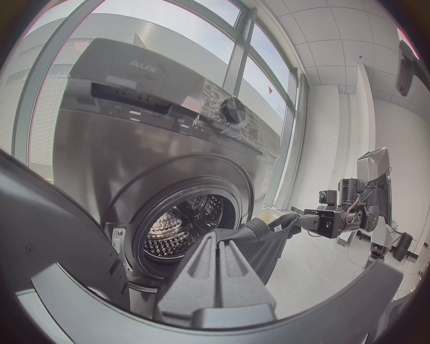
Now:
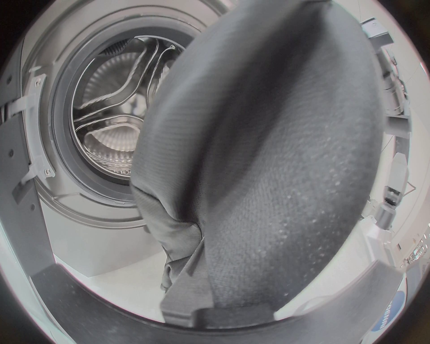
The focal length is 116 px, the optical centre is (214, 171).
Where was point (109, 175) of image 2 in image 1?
[157, 259]
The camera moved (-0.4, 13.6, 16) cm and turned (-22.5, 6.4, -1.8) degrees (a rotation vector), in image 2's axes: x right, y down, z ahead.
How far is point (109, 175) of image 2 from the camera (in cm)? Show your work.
In image 1: (157, 259)
Lens distortion: too large to triangulate
Depth ~ 19.0 cm
